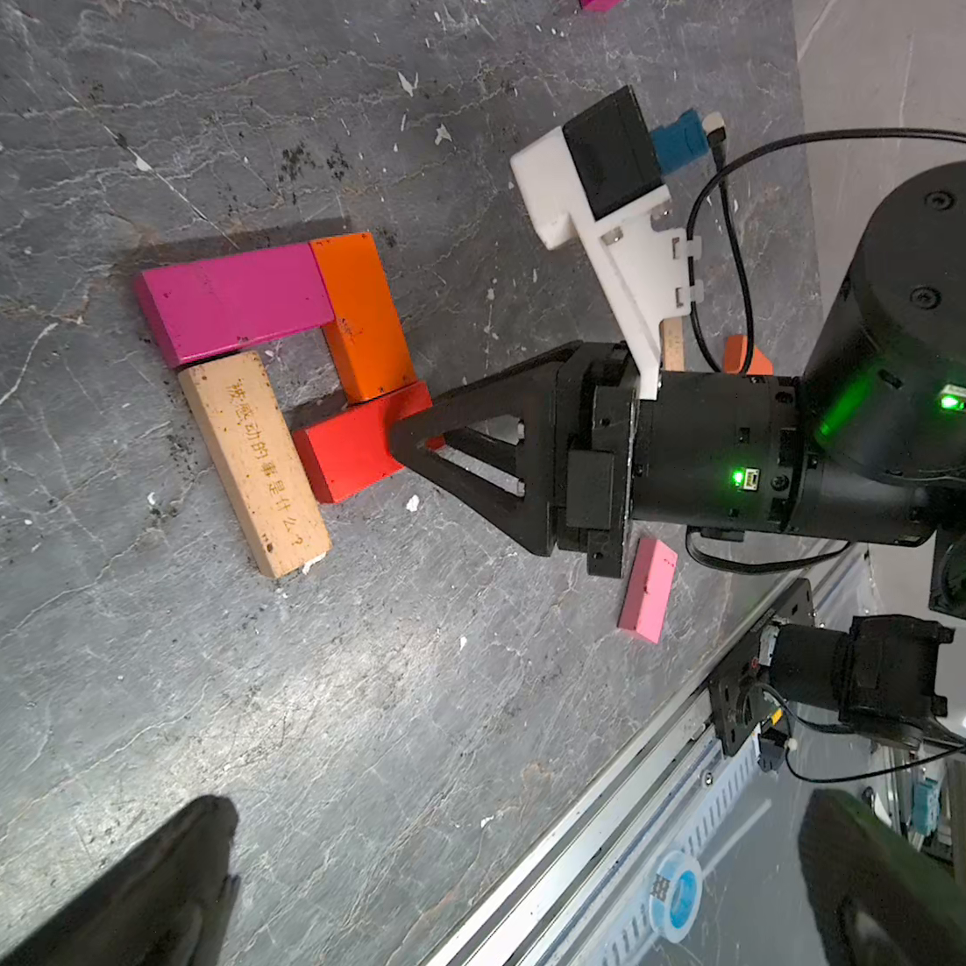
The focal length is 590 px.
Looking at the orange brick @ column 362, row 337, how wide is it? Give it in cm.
roughly 3.0 cm
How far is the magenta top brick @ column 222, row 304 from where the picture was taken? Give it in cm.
roughly 20.3 cm
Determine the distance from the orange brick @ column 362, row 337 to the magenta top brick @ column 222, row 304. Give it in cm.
roughly 5.4 cm
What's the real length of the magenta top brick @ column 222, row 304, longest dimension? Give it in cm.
roughly 6.2 cm
